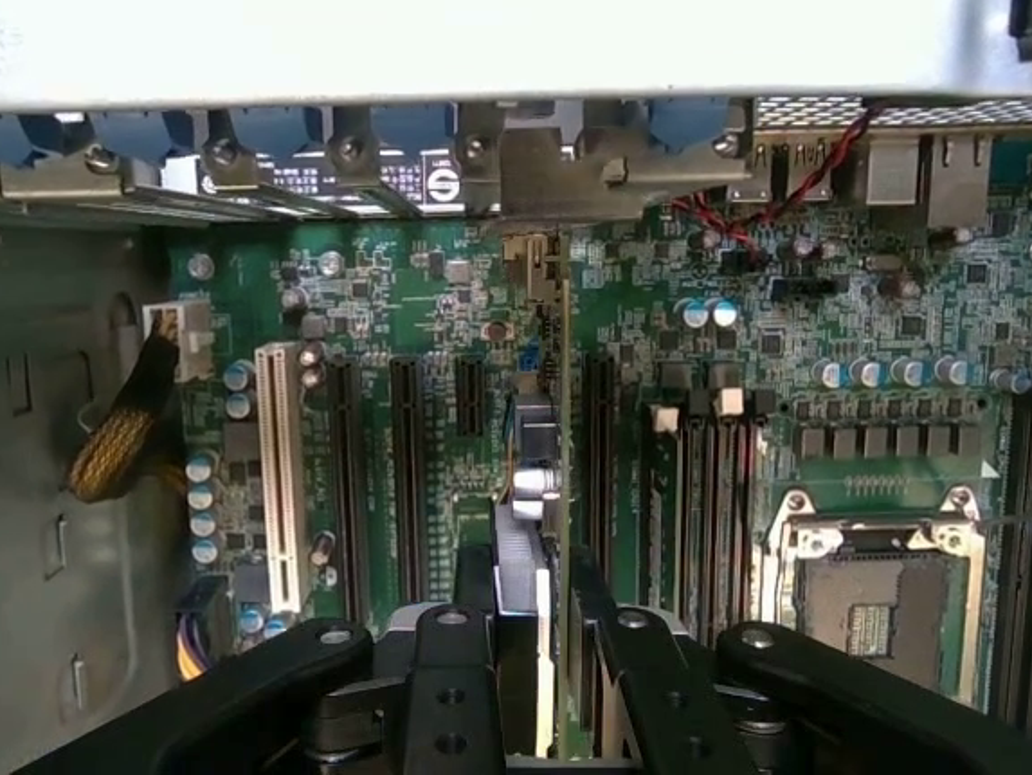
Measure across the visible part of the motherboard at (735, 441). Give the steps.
Real span ≈ 27.5 cm
Edge pixels: (190, 480), (1029, 421)
Span in the image = √((1029 - 190)² + (480 - 421)²) = 841 px
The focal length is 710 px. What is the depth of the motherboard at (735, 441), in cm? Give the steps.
Distance = focal length × real span / span in the image = 710 × 27.5 / 841 = 23.2 cm
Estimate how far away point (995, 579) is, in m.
0.24
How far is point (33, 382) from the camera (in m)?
0.17
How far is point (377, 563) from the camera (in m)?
0.24
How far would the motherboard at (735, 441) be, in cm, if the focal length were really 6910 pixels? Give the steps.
Distance = focal length × real span / span in the image = 6910 × 27.5 / 841 = 226.0 cm
